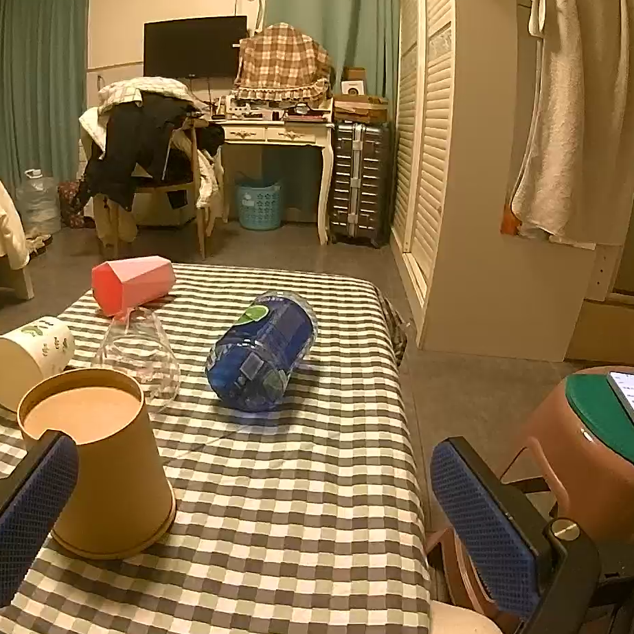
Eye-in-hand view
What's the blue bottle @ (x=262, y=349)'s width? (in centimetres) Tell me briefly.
The width of the blue bottle @ (x=262, y=349) is 6.2cm.
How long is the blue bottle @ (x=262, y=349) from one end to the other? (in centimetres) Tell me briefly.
Judging from the image, the blue bottle @ (x=262, y=349) is about 11.8cm long.
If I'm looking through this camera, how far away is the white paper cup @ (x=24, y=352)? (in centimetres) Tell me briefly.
The white paper cup @ (x=24, y=352) lies at roughly 30.4cm from the camera.
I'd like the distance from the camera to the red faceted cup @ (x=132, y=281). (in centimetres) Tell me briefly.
The camera is separated from the red faceted cup @ (x=132, y=281) by 47.7cm.
